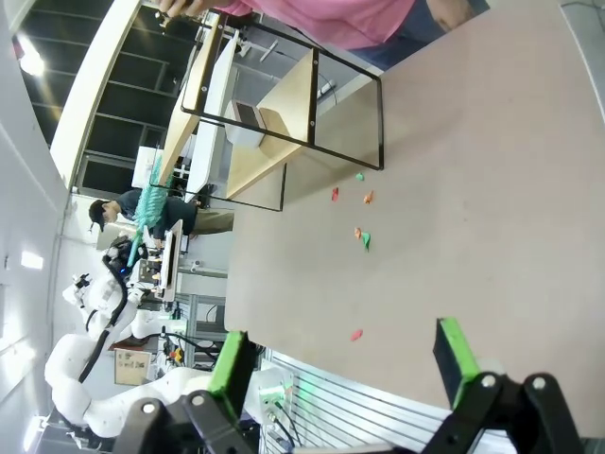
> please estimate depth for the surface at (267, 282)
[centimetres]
103.4 cm.
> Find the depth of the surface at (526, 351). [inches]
12.3 in.
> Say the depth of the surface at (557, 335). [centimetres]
28.2 cm.
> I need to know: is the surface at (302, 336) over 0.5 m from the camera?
Yes.
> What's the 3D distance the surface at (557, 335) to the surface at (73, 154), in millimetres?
4464 mm.
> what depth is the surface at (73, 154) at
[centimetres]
345.1 cm.
